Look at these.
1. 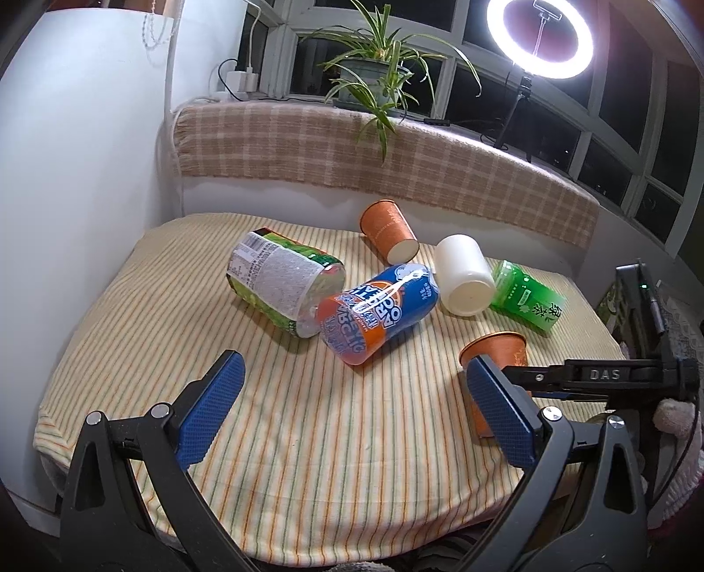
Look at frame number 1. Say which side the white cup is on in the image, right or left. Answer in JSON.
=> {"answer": "right"}
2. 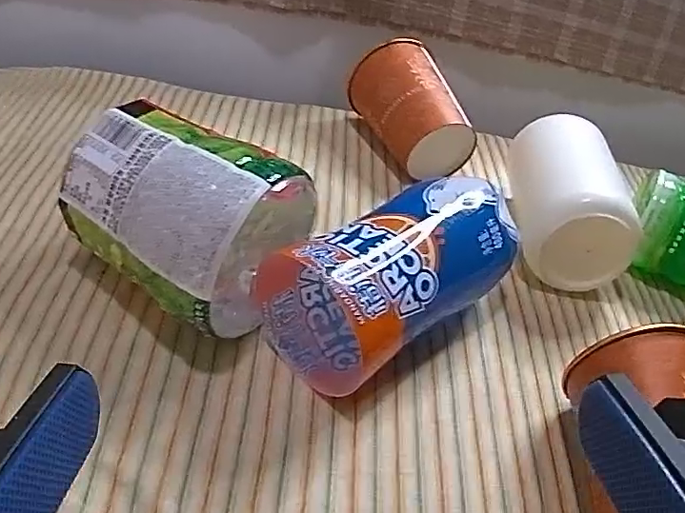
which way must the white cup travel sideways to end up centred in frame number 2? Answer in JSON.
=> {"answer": "left"}
